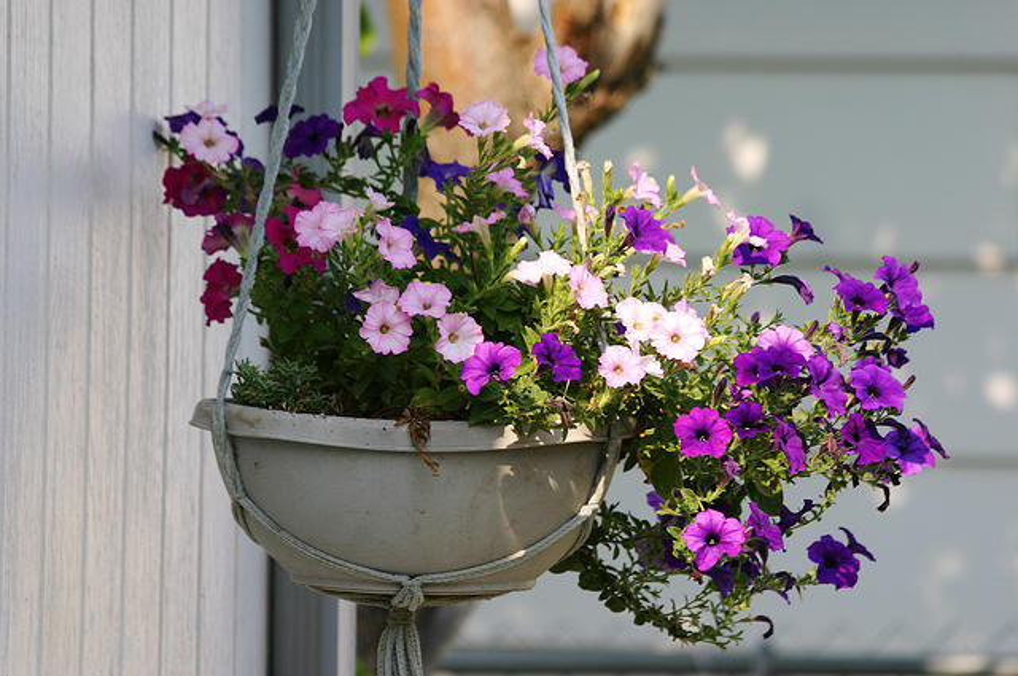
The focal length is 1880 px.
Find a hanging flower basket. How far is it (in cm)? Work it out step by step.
Pixel: (414, 498)
Endpoints: (245, 485), (592, 508)
Apparent size = √((592 - 245)² + (508 - 485)²) = 348 px
Real size ≈ 28.1 cm
Distance from the camera = focal length · real size / apparent size = 1880 · 28.1 / 348 = 151.8 cm
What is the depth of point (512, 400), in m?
1.498
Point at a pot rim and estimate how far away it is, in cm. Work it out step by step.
Pixel: (379, 431)
Endpoints: (191, 419), (605, 441)
Apparent size = √((605 - 191)² + (441 - 419)²) = 415 px
Real size ≈ 33.0 cm
Distance from the camera = focal length · real size / apparent size = 1880 · 33.0 / 415 = 149.5 cm
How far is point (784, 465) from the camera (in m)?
1.575
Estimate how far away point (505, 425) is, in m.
1.509
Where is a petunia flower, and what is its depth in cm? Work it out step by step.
Pixel: (380, 105)
Endpoints: (344, 107), (419, 105)
Apparent size = √((419 - 344)² + (107 - 105)²) = 75 px
Real size ≈ 6.6 cm
Distance from the camera = focal length · real size / apparent size = 1880 · 6.6 / 75 = 165.4 cm
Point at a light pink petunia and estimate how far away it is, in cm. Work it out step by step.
Pixel: (325, 225)
Endpoints: (298, 234), (357, 213)
Apparent size = √((357 - 298)² + (234 - 213)²) = 63 px
Real size ≈ 5.2 cm
Distance from the camera = focal length · real size / apparent size = 1880 · 5.2 / 63 = 155.2 cm
